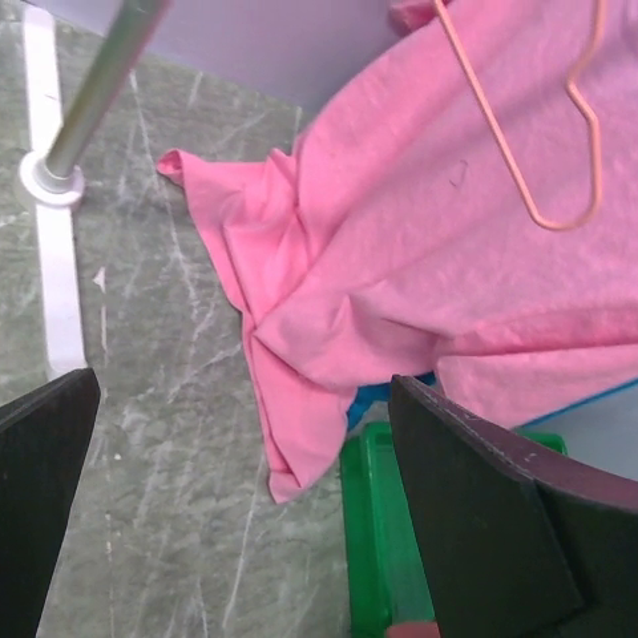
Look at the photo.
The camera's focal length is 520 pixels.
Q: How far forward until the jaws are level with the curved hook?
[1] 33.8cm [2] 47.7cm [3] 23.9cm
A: 1
